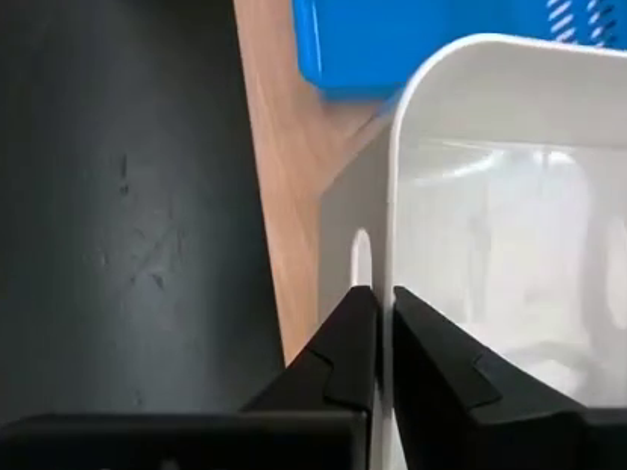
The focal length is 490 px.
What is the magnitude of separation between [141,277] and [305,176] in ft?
0.362

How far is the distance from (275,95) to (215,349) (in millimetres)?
143

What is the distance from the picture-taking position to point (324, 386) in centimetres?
6.5

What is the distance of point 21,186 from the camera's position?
0.275 m

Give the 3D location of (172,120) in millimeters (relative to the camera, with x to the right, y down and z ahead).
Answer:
(-79, -65, 284)

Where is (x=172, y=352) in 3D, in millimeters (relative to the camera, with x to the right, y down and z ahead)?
(-78, 66, 281)

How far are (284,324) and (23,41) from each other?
0.211 m

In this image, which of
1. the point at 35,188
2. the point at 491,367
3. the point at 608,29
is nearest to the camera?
the point at 491,367

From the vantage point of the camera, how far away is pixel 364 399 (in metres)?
0.062

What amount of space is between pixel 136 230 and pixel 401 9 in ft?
0.618

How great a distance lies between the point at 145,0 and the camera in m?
0.285

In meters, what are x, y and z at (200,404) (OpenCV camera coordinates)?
(-0.063, 0.095, 0.282)

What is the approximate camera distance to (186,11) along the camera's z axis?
0.287 metres

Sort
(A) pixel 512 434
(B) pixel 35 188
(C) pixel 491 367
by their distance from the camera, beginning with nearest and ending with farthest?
(A) pixel 512 434 < (C) pixel 491 367 < (B) pixel 35 188

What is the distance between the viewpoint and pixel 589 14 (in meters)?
0.232

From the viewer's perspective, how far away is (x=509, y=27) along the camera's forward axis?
264 mm

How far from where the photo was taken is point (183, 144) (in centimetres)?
28.4

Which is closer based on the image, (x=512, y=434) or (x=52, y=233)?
(x=512, y=434)

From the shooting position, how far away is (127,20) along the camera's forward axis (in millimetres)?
284

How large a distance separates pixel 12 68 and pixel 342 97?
18.3 cm

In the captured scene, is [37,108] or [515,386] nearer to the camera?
[515,386]

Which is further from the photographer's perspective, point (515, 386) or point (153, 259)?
point (153, 259)
